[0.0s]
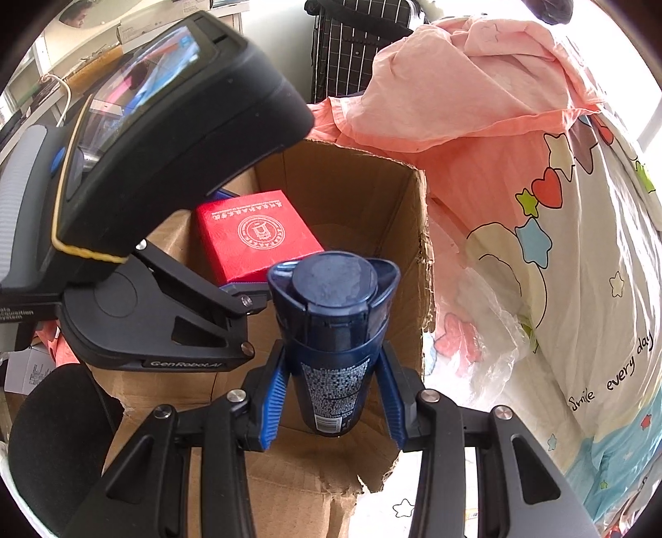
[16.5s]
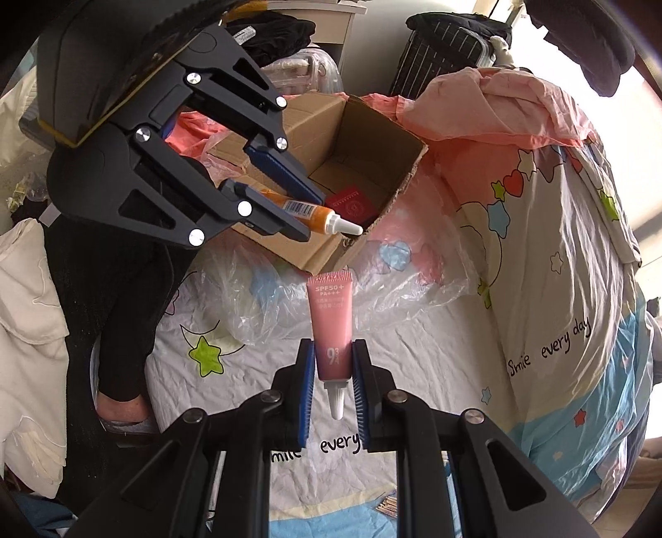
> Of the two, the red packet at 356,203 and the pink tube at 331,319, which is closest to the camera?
the pink tube
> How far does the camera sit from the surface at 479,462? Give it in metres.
approx. 0.044 meters
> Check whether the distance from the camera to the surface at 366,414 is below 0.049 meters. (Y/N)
N
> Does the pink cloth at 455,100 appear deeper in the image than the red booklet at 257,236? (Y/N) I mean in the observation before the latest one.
Y
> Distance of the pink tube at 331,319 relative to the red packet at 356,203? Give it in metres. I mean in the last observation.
approx. 0.334 meters
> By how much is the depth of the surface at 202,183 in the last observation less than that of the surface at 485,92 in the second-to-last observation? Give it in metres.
0.081 meters
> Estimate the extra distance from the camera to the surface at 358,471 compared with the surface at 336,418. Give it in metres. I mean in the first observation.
approx. 0.023 meters
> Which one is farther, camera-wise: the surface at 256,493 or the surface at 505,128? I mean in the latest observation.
the surface at 505,128
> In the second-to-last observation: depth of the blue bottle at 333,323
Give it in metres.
approx. 0.075 meters
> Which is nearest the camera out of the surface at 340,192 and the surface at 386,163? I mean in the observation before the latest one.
the surface at 386,163
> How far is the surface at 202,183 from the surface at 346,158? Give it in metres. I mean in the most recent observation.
approx. 0.442 meters
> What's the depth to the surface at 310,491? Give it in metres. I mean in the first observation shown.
approx. 0.099 meters
